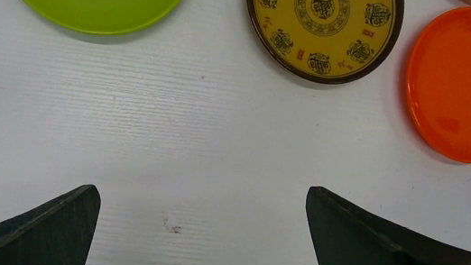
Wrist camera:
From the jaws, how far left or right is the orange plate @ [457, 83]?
It's 244 mm right.
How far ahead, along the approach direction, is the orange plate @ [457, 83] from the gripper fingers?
193 mm more.
